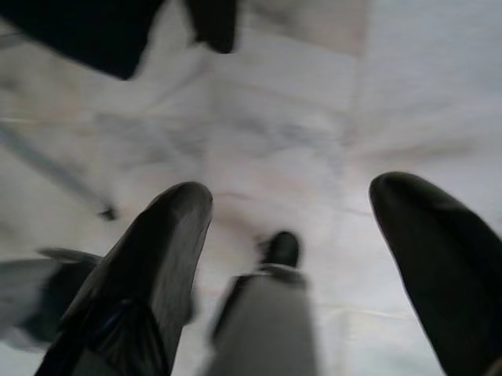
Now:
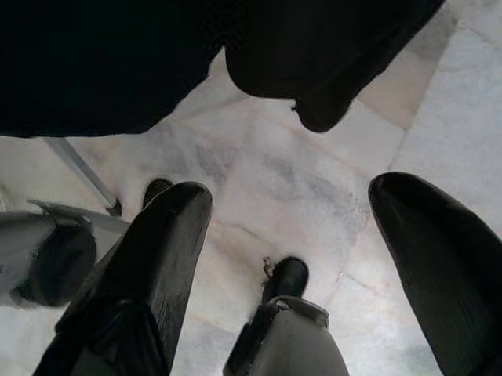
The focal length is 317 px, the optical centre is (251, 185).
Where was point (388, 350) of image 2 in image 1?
hidden
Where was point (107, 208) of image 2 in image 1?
[99, 214]
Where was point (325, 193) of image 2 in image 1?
[302, 138]
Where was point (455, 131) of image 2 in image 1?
[407, 43]
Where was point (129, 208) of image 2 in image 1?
[122, 208]
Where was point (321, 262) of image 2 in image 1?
[316, 204]
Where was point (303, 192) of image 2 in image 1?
[280, 143]
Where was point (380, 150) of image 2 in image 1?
[341, 82]
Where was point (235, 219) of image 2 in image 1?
[224, 188]
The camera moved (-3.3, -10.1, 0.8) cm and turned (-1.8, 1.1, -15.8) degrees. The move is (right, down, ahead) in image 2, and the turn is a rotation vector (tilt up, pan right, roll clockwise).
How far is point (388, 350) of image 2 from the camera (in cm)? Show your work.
Same point in image 1: hidden, so can't triangulate
Depth by eye ≈ 60.5 cm
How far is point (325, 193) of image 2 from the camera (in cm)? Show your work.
Same point in image 1: (302, 138)
Lens distortion: small
Corrected for the turn = (302, 138) rotated by (1.8, -1.1, 15.8) degrees = (308, 143)
Shift in y = 143 - 193 = -50 px
Pixels from centre = 143 - 185 = -42 px
Depth = (focal length × move down - pixels from centre × move ahead) / shift = (317 × (-10.1) - (-42) × 0.8) / (-50) = (-3201.7 - (-33.6)) / (-50) = -3168.1 / (-50) = 63.4 cm
